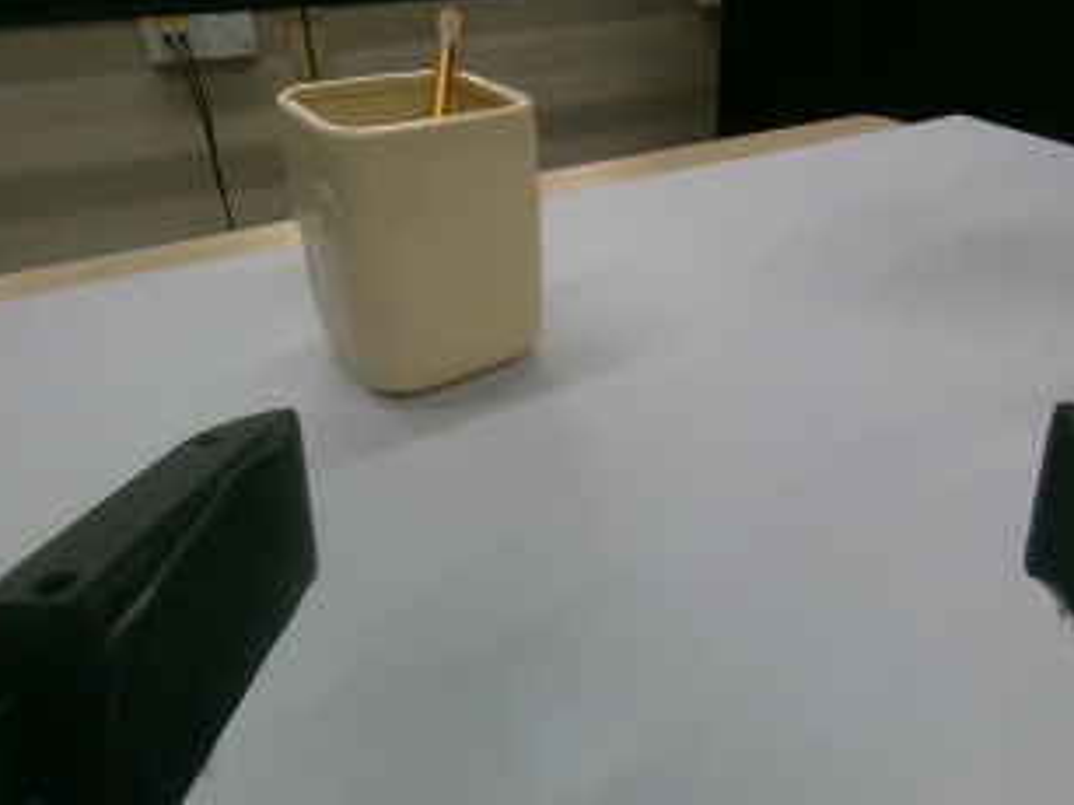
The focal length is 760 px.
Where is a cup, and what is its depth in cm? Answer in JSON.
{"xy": [411, 183], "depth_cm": 26.3}
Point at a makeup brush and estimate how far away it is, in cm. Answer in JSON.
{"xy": [449, 15], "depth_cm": 32.1}
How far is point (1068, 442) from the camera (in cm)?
7.7
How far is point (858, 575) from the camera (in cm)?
23.6
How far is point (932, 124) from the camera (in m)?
0.66
